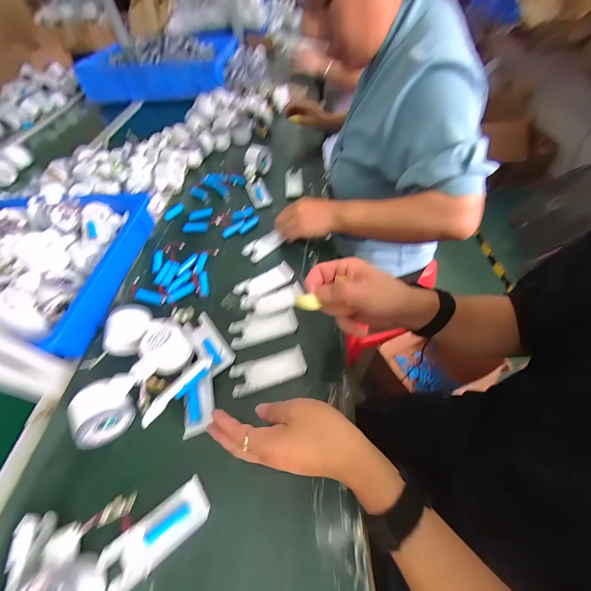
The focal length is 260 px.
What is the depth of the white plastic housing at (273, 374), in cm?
36.7
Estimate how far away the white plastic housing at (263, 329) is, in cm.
41.2
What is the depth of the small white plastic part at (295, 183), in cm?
63.8
